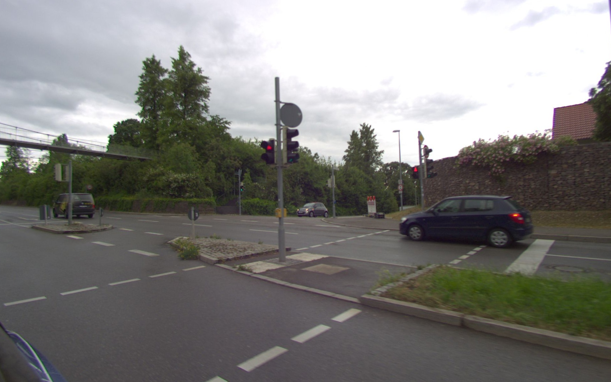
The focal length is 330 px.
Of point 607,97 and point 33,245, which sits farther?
point 607,97

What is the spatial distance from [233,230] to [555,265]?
39.8 ft

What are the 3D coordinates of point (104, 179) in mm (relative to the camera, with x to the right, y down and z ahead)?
(-25064, -1374, 41284)

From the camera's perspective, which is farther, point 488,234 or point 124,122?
point 124,122

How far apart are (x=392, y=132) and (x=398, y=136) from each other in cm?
74

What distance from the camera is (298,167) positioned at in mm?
45385

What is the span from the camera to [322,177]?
4639 cm

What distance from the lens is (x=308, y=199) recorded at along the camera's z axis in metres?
40.1

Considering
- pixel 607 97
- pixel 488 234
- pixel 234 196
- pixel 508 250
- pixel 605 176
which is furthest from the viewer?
pixel 234 196

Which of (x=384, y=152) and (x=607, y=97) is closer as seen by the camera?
(x=607, y=97)

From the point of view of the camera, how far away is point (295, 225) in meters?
17.7

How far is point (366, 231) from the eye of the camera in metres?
14.2

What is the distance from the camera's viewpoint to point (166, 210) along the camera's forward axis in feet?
102

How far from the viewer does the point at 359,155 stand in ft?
200

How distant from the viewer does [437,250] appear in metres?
10.4

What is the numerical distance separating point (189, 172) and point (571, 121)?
3404 centimetres

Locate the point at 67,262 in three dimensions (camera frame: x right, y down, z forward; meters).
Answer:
(-5.69, 1.67, 7.91)

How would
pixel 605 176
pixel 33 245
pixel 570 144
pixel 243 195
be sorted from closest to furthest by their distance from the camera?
pixel 33 245, pixel 605 176, pixel 570 144, pixel 243 195

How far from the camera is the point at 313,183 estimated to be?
135 ft

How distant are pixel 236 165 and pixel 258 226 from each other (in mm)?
23420

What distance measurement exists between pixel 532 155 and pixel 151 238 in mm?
17570

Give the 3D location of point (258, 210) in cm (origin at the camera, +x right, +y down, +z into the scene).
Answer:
(-479, 195, 3390)

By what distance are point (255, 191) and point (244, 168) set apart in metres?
6.71
